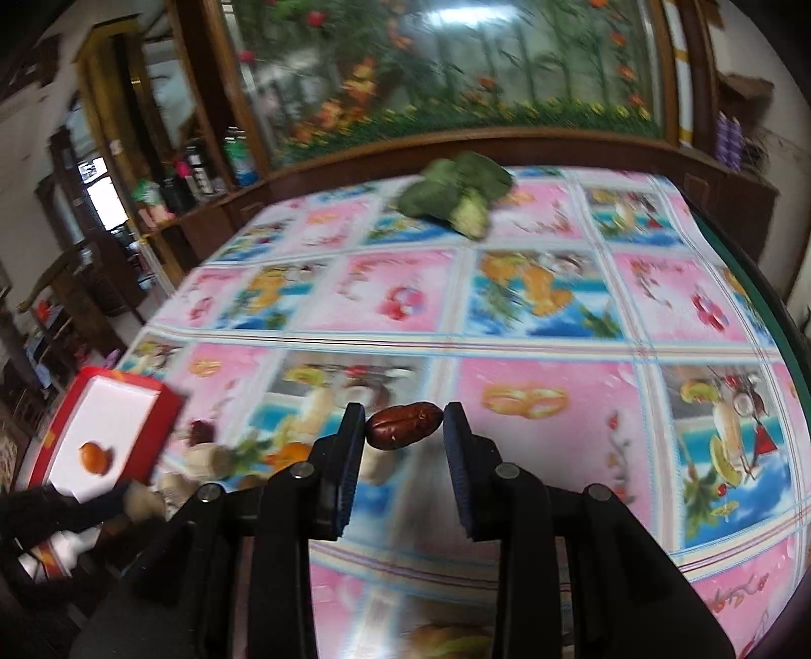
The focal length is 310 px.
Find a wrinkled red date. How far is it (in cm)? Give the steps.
Position in the image: (403, 431)
Edges: (401, 405), (408, 445)
Span in pixels = √((408 − 401)² + (445 − 405)²) = 41 px
True span ≈ 1.6 cm
Depth = focal length × true span ÷ span in pixels = 310 × 1.6 ÷ 41 = 12.1 cm
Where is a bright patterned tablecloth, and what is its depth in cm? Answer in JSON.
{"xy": [532, 314], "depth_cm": 22.3}
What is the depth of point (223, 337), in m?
0.296
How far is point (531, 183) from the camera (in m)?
0.371
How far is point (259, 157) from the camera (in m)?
1.182
